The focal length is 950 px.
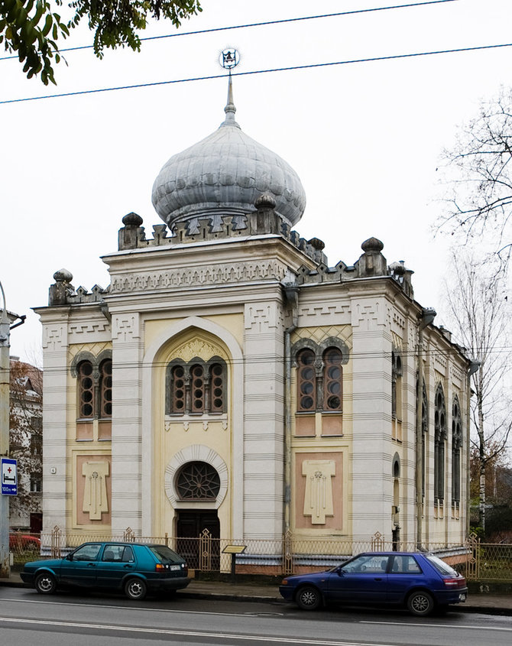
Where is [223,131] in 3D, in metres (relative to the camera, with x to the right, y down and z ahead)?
(-0.94, -5.52, 27.55)

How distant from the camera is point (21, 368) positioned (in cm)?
3716

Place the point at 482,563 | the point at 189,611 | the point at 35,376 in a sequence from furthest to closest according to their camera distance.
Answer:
the point at 35,376
the point at 482,563
the point at 189,611

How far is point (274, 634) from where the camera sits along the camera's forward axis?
13.5 meters

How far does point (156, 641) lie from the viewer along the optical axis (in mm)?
12523

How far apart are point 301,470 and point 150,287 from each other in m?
6.07

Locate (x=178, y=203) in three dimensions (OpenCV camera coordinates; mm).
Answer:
(-2182, -3353, 26812)

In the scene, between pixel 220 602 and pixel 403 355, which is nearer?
pixel 220 602

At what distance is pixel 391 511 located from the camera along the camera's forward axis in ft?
74.6

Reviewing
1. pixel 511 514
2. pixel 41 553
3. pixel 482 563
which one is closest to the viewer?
pixel 482 563

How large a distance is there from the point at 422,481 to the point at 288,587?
9759 mm

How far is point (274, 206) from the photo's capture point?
78.9ft

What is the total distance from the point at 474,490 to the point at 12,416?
70.5 ft

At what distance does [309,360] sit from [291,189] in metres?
5.78

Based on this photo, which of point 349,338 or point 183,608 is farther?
point 349,338

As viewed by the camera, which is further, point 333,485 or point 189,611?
point 333,485

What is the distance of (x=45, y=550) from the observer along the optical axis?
25.3 m

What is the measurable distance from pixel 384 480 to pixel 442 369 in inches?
310

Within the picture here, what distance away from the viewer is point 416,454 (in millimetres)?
25422

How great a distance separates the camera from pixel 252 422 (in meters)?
23.1

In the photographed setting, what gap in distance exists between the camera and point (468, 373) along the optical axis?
109 feet

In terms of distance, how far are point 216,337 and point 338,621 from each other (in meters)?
10.0

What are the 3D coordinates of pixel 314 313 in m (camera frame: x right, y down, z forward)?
(1.44, -0.23, 23.47)
